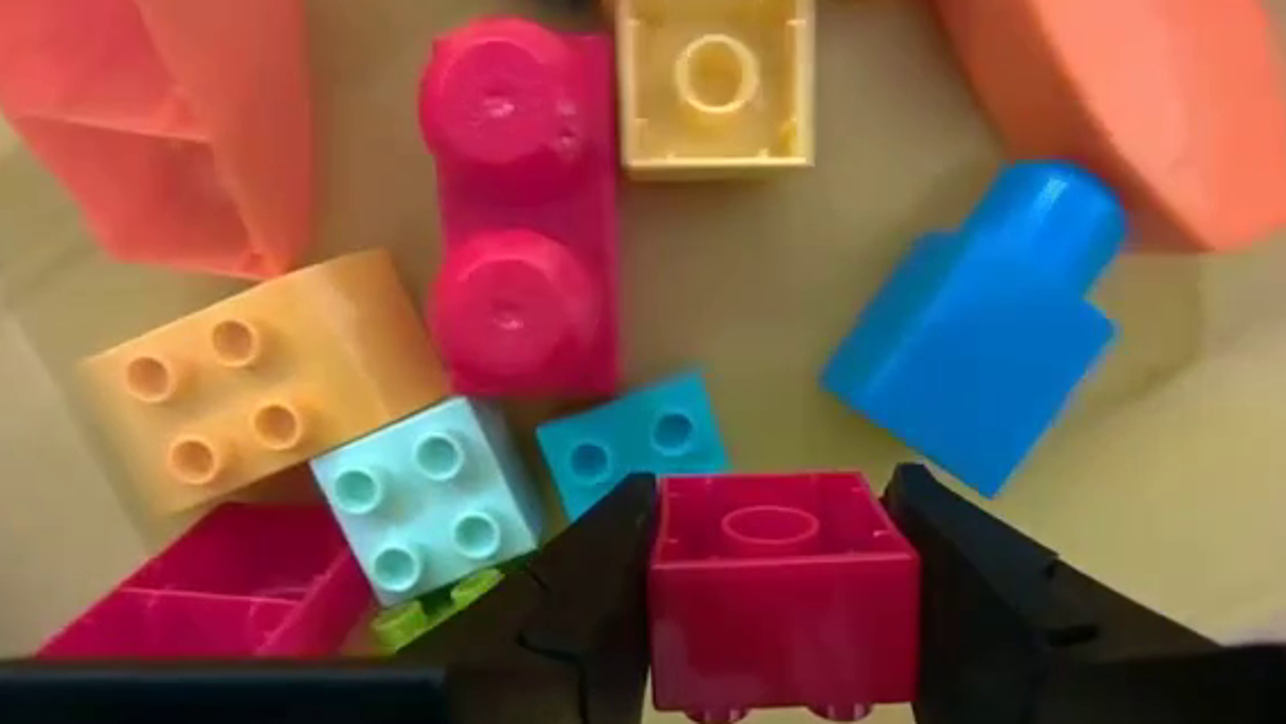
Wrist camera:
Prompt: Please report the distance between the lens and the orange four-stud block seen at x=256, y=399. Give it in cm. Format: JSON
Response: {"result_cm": 13.2}

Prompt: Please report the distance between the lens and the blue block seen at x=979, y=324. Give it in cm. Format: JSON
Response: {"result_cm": 12.5}

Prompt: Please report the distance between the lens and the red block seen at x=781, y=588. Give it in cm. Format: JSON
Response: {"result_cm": 7.9}

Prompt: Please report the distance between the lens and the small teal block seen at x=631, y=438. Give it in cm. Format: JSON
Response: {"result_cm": 13.9}

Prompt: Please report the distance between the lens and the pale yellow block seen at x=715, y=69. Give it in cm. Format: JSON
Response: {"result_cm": 12.5}

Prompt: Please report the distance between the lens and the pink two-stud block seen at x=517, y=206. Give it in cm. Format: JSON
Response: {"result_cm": 11.9}

